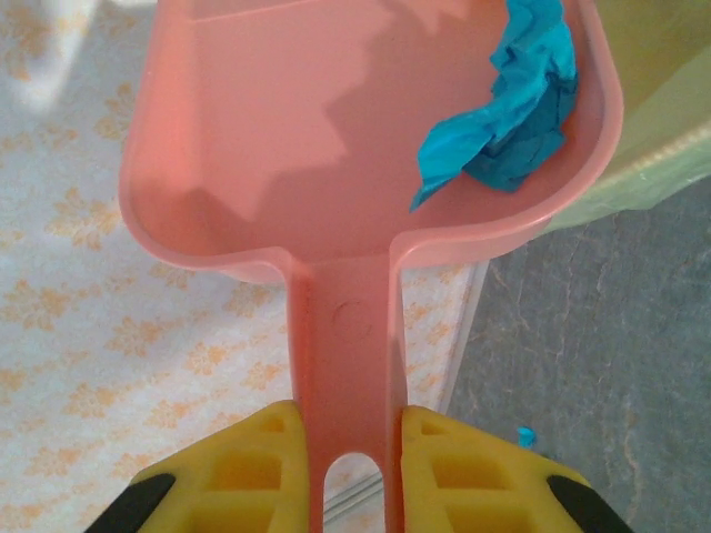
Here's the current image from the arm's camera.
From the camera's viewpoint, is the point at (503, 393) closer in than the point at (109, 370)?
no
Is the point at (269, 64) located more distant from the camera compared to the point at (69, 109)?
no
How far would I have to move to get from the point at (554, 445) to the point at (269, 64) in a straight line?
65.9 cm
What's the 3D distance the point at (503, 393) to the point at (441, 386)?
18.8 cm
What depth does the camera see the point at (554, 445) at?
62.7 cm
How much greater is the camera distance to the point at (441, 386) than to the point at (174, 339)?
39.2 cm
